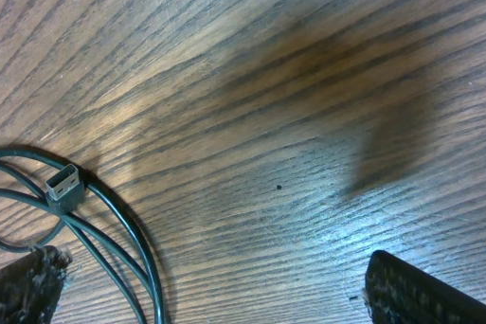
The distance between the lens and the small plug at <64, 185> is 13.9 cm.
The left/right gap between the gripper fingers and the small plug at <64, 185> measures 7.0 cm to the left.
